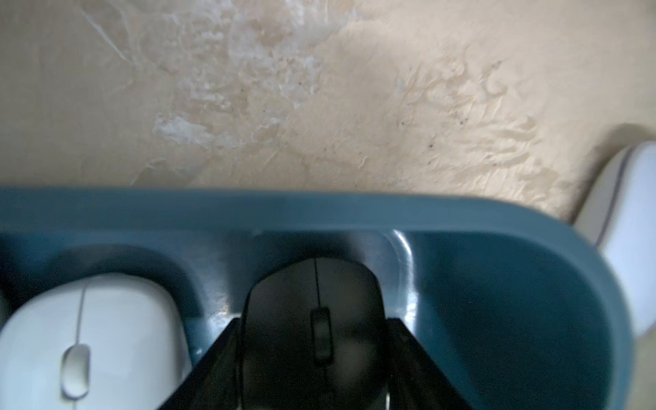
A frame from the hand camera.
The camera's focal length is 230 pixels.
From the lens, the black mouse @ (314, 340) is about 80 millimetres away.
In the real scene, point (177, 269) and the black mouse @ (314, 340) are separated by 60 millimetres, point to point.
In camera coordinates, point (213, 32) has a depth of 80 millimetres.
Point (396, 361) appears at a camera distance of 72 millimetres.
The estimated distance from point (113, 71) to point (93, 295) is 74 millimetres.
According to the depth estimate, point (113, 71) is 78 millimetres from the camera.
